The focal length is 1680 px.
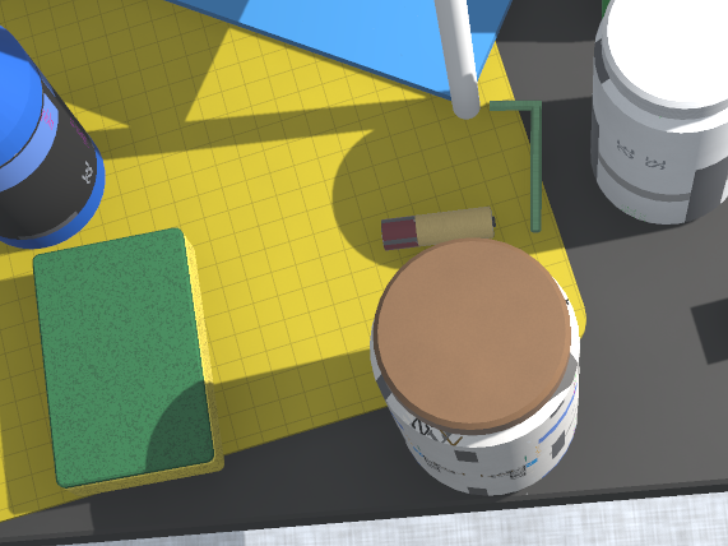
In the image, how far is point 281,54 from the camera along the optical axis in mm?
806

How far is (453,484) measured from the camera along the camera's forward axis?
71.7cm

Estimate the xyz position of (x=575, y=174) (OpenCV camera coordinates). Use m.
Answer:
(0.097, -0.045, 0.775)

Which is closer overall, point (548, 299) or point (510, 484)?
point (548, 299)

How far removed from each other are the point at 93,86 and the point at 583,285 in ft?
0.834

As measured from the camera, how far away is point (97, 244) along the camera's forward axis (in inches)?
29.84

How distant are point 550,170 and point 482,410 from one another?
203mm

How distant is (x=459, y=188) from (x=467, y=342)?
0.177 meters

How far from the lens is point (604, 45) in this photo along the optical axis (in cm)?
64.2

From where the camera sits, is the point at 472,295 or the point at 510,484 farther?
the point at 510,484

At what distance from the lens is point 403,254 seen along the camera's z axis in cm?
77.1

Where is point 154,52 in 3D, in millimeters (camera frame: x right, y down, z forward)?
(-101, -107, 814)

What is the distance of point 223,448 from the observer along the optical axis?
755 mm

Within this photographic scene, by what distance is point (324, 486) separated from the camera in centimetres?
74.8

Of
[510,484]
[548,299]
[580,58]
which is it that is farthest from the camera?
[580,58]

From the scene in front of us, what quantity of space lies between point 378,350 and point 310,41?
23.2 centimetres

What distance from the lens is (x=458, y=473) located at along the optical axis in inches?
26.96
